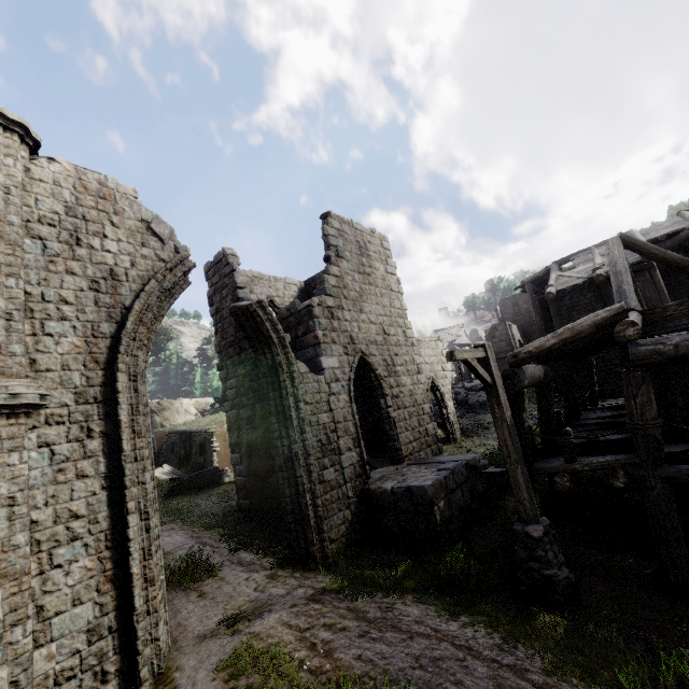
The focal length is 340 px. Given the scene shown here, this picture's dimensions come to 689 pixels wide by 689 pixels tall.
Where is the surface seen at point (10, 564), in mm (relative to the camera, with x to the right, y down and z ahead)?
(-4526, 2981, 4664)

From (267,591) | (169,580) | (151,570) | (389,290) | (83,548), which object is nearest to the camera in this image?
(83,548)

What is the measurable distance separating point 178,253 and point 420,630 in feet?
29.0

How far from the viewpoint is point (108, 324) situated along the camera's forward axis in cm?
651

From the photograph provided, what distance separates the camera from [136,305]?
674 centimetres

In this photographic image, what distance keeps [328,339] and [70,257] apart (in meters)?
6.68

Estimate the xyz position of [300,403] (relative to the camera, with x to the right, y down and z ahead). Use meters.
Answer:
(-1.16, 1.56, 9.15)

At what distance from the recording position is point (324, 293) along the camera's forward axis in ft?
37.8

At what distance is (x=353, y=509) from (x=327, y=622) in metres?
3.52

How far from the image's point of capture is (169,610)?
23.5 feet

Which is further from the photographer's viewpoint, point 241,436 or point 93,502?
point 241,436

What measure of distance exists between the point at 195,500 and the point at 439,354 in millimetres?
14295

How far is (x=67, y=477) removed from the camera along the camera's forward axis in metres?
5.46

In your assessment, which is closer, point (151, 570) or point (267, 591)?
point (151, 570)

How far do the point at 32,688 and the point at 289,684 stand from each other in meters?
3.36

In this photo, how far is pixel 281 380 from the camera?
9125 millimetres

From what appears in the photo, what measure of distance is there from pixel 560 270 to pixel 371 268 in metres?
18.5

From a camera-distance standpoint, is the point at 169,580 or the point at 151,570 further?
the point at 169,580

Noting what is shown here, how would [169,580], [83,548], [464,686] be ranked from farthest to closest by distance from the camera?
[169,580] → [83,548] → [464,686]

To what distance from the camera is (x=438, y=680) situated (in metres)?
4.73

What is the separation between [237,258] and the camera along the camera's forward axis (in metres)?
14.3

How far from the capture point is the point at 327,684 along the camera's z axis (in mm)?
4820

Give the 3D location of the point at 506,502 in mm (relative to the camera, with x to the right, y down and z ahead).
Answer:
(5199, 5061, 11055)
